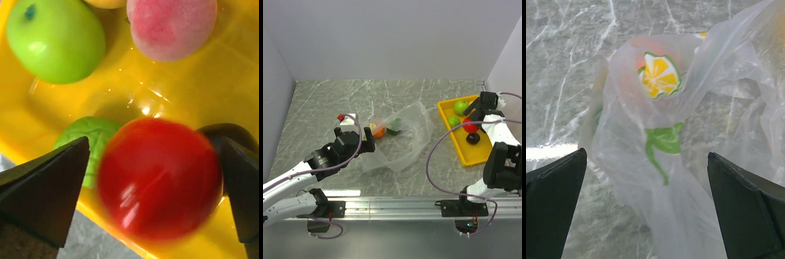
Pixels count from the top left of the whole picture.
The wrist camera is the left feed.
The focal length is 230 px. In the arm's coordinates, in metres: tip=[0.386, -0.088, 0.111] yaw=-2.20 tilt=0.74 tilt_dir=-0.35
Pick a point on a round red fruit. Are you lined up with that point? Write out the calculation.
Round red fruit: at (160, 188)
Where the gripper would land if lowered straight down: (153, 144)
Error right in the picture: about 0.014 m
Error up in the picture: about -0.012 m
Picture right, in the arm's axes = (cos(yaw), sin(yaw)) = (cos(-2.20), sin(-2.20)) = (-0.589, -0.808)
Picture up, in the arm's axes = (-sin(yaw), cos(yaw)) = (0.808, -0.589)
Move = error right * picture right + error up * picture up = 0.014 * (-0.589, -0.808) + (-0.012) * (0.808, -0.589) = (-0.018, -0.004) m
Target = tip + move = (0.386, -0.088) + (-0.018, -0.004) = (0.368, -0.092) m
Distance to move = sqrt((-0.018)^2 + (-0.004)^2) = 0.018 m
Lined up (within 0.02 m)? 0.018 < 0.02, so yes
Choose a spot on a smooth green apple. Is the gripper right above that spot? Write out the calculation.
Smooth green apple: at (56, 35)
Where the gripper would land if lowered straight down: (153, 144)
Error right in the picture: about -0.084 m
Error up in the picture: about 0.073 m
Picture right, in the arm's axes = (cos(yaw), sin(yaw)) = (cos(-2.20), sin(-2.20)) = (-0.589, -0.808)
Picture up, in the arm's axes = (-sin(yaw), cos(yaw)) = (0.808, -0.589)
Move = error right * picture right + error up * picture up = -0.084 * (-0.589, -0.808) + 0.073 * (0.808, -0.589) = (0.108, 0.025) m
Target = tip + move = (0.386, -0.088) + (0.108, 0.025) = (0.494, -0.063) m
Distance to move = sqrt(0.108^2 + 0.025^2) = 0.111 m
Lined up (within 0.02 m)? 0.111 >= 0.02, so no
